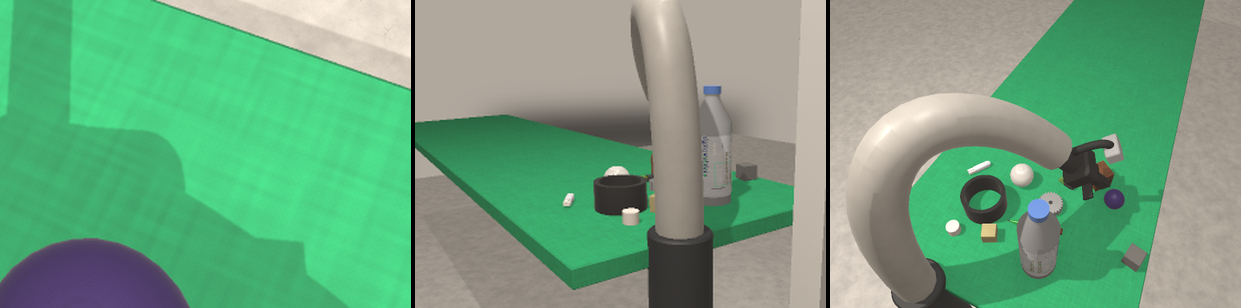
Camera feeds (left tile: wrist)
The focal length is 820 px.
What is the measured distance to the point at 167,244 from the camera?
7.58 inches

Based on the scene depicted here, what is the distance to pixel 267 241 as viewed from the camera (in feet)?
0.640

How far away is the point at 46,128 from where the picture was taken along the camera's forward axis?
20.2 centimetres

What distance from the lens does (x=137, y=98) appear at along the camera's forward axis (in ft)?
0.682
